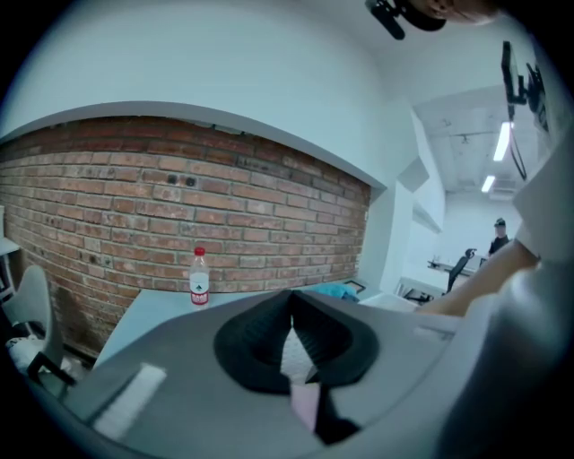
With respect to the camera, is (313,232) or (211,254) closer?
(211,254)

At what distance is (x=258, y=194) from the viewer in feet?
1.802

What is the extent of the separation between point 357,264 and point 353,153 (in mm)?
747

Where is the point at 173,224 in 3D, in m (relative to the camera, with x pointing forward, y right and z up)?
(0.413, -0.422, 0.004)

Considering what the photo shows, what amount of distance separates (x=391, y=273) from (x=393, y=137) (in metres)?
0.983

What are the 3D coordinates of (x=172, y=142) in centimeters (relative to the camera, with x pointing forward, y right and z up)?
(36.8, -43.3, 31.1)

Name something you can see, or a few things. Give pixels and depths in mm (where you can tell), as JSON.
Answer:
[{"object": "thin cloth strip", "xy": [295, 352]}, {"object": "bottle", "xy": [199, 277], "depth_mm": 365}]

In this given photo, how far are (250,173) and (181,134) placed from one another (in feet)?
1.050

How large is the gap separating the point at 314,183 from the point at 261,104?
42.5 cm

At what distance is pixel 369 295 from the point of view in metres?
0.642

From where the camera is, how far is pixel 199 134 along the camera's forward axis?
0.410m

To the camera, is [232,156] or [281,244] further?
[281,244]

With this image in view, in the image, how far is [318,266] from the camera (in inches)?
29.27

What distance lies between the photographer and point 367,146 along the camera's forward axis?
2.106 ft

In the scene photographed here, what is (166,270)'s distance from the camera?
409 mm

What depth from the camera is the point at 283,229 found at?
2.031 feet

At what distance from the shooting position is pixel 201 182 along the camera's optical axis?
1.455 ft

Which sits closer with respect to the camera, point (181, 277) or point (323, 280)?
point (181, 277)
